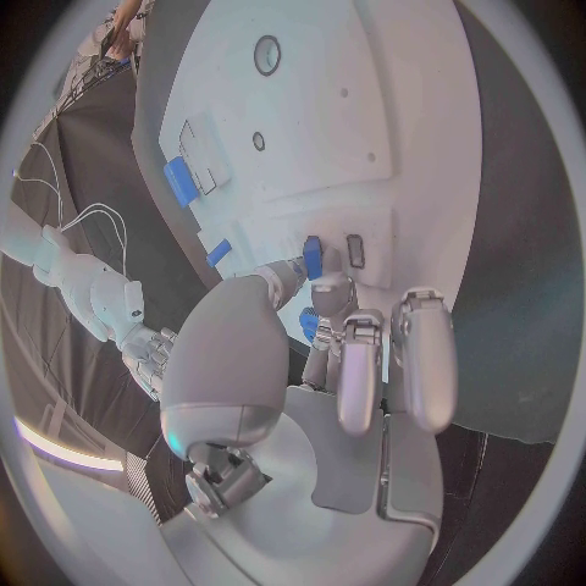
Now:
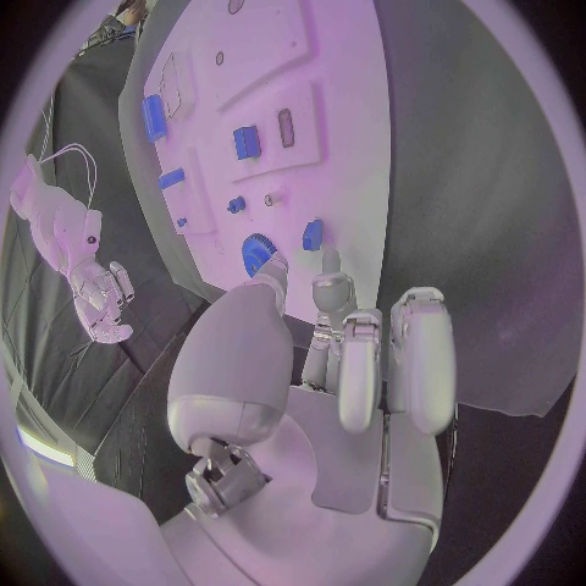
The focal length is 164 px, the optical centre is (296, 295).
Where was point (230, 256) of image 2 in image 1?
[286, 315]
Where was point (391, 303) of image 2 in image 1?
hidden
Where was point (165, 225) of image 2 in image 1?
[208, 266]
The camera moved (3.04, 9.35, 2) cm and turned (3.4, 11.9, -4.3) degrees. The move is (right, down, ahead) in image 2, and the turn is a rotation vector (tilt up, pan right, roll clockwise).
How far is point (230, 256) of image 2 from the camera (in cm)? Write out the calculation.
In image 1: (286, 315)
Lens distortion: too large to triangulate
Estimated depth ≈ 26.2 cm
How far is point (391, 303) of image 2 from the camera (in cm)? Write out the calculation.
In image 1: hidden, so can't triangulate
Estimated depth ≈ 15.2 cm
